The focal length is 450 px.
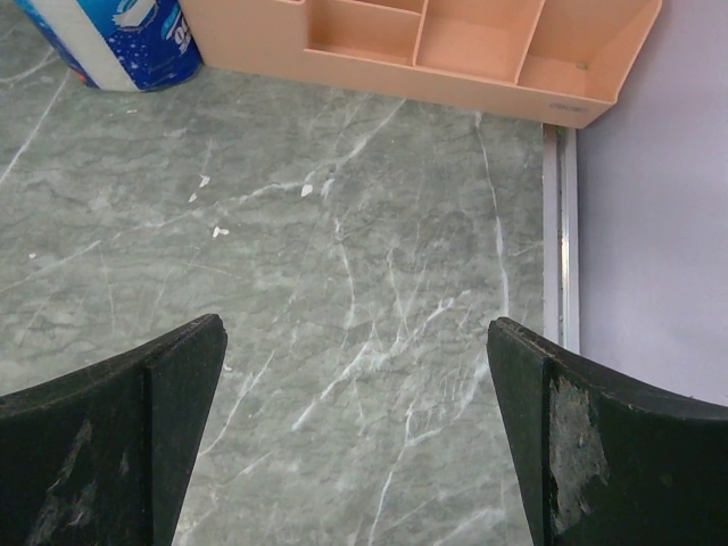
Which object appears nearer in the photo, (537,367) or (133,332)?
(537,367)

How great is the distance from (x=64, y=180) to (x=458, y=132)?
30.8 cm

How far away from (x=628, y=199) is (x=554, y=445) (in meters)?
0.311

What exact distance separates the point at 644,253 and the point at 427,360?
0.179 meters

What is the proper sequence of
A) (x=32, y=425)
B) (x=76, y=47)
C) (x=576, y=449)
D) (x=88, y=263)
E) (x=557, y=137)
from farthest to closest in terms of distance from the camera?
1. (x=557, y=137)
2. (x=88, y=263)
3. (x=76, y=47)
4. (x=576, y=449)
5. (x=32, y=425)

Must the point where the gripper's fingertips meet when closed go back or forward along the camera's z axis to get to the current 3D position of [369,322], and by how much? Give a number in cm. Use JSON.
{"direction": "forward", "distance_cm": 18.9}

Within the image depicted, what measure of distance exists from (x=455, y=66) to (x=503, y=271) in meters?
0.171

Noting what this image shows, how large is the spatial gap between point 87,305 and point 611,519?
344 millimetres

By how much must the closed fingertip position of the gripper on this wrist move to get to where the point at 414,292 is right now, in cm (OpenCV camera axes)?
(3.6, 0.1, 19.7)

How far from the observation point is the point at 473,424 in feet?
1.106

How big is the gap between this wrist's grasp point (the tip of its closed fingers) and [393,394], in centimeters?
19.9

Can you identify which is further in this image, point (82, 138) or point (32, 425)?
point (82, 138)

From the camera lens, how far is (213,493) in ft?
1.010

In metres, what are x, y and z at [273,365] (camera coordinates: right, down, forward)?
(-0.072, 0.070, 0.326)

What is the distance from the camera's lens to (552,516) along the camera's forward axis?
0.319 ft

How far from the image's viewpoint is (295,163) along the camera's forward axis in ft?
1.152

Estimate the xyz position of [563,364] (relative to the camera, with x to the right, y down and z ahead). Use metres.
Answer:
(0.042, 0.021, 0.098)

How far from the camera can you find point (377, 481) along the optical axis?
322mm

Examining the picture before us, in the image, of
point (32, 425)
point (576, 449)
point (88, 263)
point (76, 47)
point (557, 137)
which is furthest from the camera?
point (557, 137)

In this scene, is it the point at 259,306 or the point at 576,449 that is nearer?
the point at 576,449

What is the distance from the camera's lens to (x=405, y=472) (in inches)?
12.82

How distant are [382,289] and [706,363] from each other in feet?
0.702

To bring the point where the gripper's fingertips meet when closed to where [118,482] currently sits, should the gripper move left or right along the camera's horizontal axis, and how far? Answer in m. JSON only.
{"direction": "left", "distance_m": 0.047}

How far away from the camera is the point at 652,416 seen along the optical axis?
0.063 metres

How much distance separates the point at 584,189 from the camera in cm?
39.7

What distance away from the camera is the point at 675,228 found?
11.80 inches

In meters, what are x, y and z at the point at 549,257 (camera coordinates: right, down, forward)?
(0.146, -0.010, 0.367)
